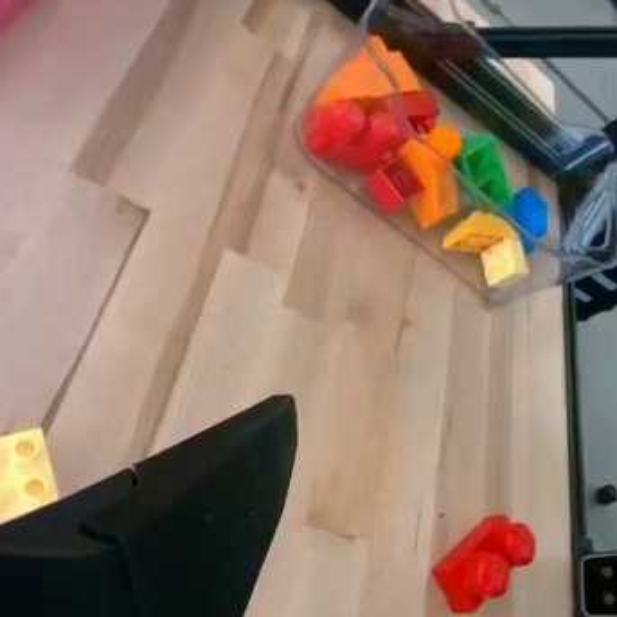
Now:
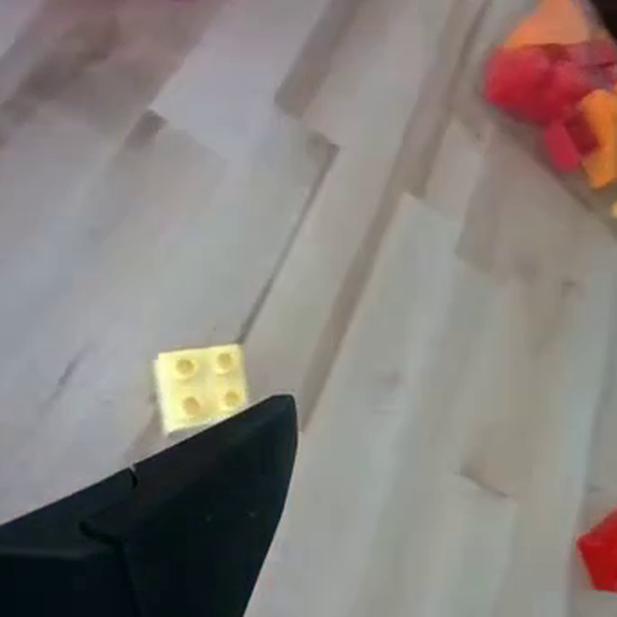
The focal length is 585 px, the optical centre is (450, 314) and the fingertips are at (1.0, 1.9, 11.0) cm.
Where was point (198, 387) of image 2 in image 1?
out of view
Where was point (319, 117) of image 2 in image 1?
[125, 182]
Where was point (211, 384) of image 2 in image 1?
[8, 475]
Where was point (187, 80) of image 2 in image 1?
out of view
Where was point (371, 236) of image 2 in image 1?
[192, 297]
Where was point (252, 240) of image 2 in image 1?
[54, 316]
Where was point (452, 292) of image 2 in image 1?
[282, 345]
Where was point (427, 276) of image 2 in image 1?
[255, 330]
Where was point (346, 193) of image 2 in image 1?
[160, 257]
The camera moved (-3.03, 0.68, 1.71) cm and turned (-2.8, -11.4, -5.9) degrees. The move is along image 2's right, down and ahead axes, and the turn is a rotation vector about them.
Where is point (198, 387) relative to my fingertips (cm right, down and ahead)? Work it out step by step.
Match in image 1: out of view, so can't triangulate
Estimated depth ≈ 23.5 cm
Right of the camera = (x − centre x) × depth / focal length = (198 − 450) × 23.5 / 585 = -10.1 cm
Down from the camera = (y − centre y) × depth / focal length = (387 − 314) × 23.5 / 585 = 2.9 cm
From the fingertips = (right, down, depth) − fingertips = (-10.1, 2.9, 23.5) − (1.0, 1.9, 11.0) = (-11.1, 1.0, 12.5) cm
Between the fingers? no
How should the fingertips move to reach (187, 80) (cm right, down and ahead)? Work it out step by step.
Match in image 1: out of view, so can't triangulate
Estimated depth ≈ 28.8 cm
Right of the camera ≈ -13.1 cm
Down from the camera ≈ -11.7 cm
From the fingertips = (right, down, depth) − fingertips = (-13.1, -11.7, 28.8) − (1.0, 1.9, 11.0) = (-14.1, -13.6, 17.8) cm
Between the fingers? no
